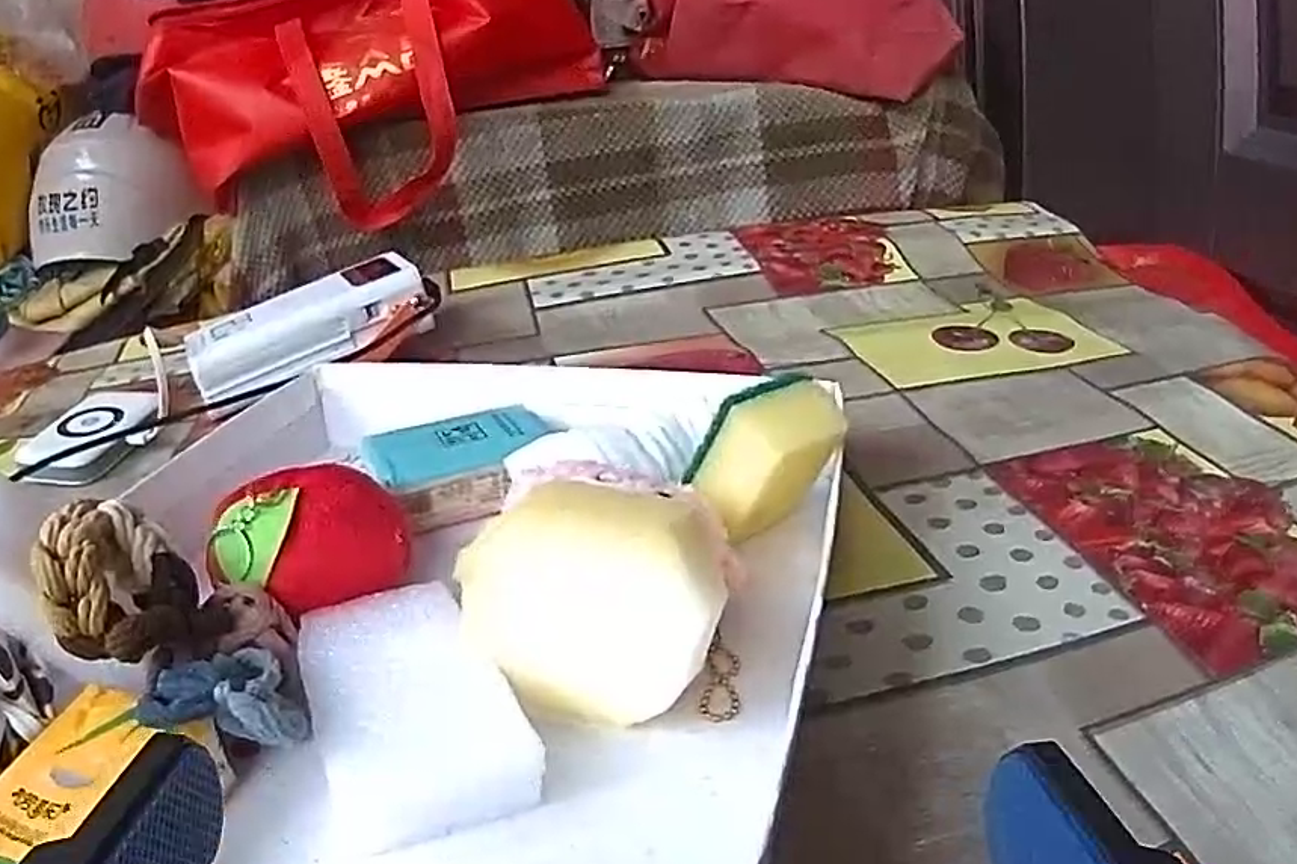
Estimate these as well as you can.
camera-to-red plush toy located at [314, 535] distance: 0.28 m.
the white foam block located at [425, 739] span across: 0.05 m.
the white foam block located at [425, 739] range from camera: 0.22 m.
